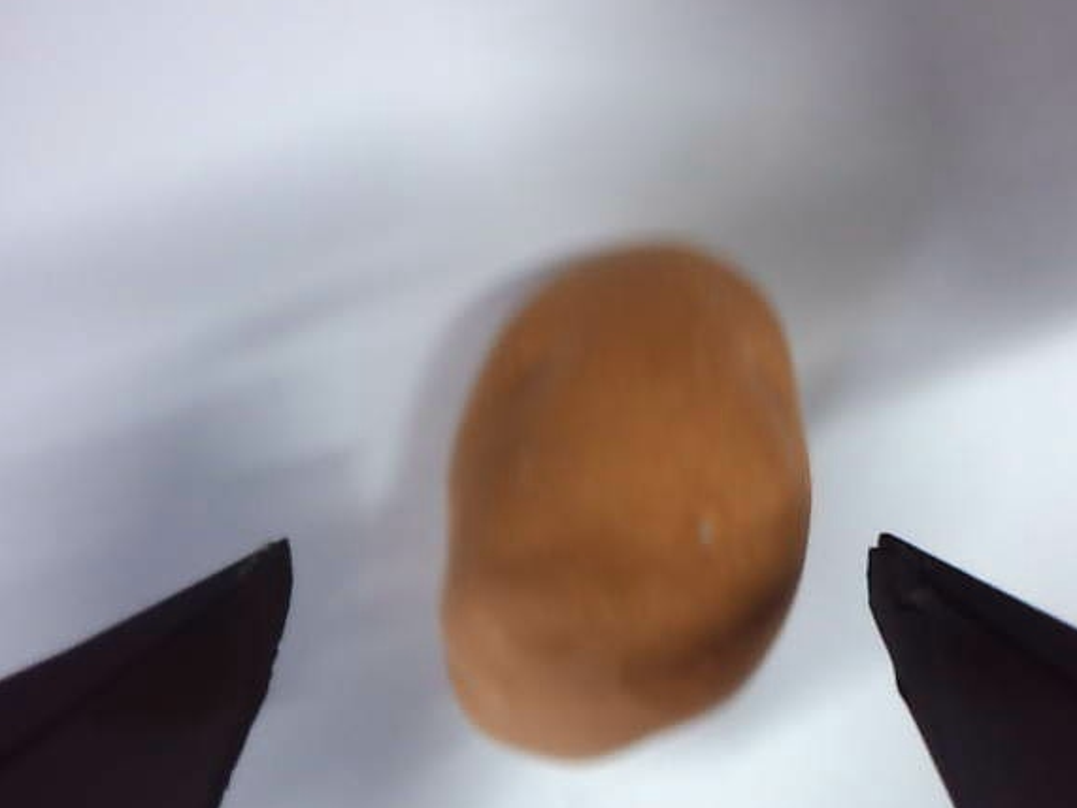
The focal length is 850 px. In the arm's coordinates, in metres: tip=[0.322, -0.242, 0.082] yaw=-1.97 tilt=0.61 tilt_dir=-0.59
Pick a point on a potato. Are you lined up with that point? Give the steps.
Potato: pixel (627, 497)
Spot straight below the gripper: (579, 568)
Gap right in the picture ~ 0.008 m
Gap up in the picture ~ 0.011 m
Picture right, in the arm's axes = (cos(yaw), sin(yaw)) = (cos(-1.97), sin(-1.97)) = (-0.389, -0.921)
Picture up, in the arm's axes = (-sin(yaw), cos(yaw)) = (0.921, -0.389)
Move = gap right * picture right + gap up * picture up = 0.008 * (-0.389, -0.921) + 0.011 * (0.921, -0.389) = (0.007, -0.012) m
Goal = tip + move = (0.322, -0.242) + (0.007, -0.012) = (0.329, -0.254) m
Distance to move = sqrt(0.007**2 + (-0.012)**2) = 0.014 m
Lined up (within 0.02 m)? 0.014 < 0.02, so yes
